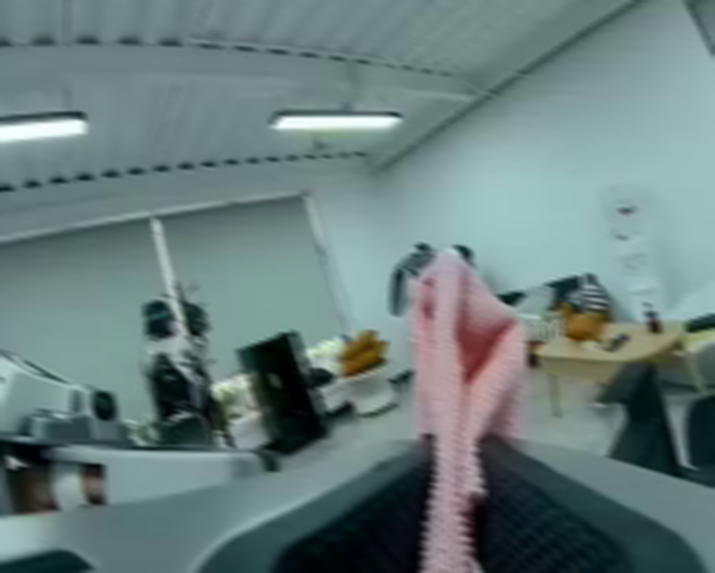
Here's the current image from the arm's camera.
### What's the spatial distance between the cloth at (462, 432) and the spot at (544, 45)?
12.9 ft

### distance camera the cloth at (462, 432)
0.4 ft

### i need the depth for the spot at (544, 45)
9.8 ft

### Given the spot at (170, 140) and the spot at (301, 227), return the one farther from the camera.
the spot at (301, 227)

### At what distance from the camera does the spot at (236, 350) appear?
13.6 ft

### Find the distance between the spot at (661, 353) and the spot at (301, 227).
12.5 ft

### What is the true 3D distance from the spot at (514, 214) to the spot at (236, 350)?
10.0 ft

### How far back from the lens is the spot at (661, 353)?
5.1 ft

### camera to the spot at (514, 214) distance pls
12.4 ft

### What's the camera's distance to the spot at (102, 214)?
12.0 ft

